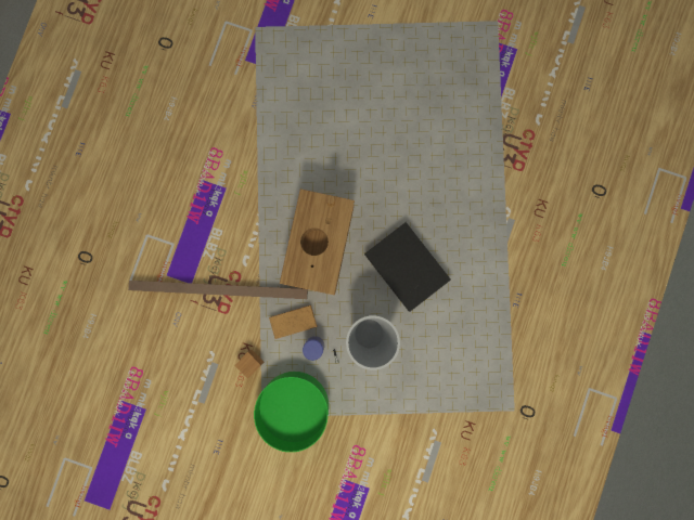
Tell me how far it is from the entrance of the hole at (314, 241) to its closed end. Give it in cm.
3.3 cm

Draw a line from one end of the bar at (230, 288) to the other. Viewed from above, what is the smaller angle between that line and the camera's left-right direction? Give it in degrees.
3°

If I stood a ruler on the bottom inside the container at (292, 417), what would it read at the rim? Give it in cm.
3.6 cm

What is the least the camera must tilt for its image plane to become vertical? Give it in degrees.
87°

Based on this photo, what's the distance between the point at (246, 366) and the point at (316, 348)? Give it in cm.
10.8 cm

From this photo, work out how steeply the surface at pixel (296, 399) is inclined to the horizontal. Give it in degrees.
0°

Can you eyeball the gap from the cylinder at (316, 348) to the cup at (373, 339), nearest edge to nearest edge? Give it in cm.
4.1 cm

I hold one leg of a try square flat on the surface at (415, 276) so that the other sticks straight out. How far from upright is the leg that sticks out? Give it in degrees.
0°

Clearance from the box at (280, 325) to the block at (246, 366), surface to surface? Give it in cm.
3.8 cm

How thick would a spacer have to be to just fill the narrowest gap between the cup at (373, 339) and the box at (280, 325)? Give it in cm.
5.4 cm

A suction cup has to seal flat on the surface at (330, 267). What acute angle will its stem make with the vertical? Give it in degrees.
0°

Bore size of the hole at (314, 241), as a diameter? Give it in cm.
3.9 cm

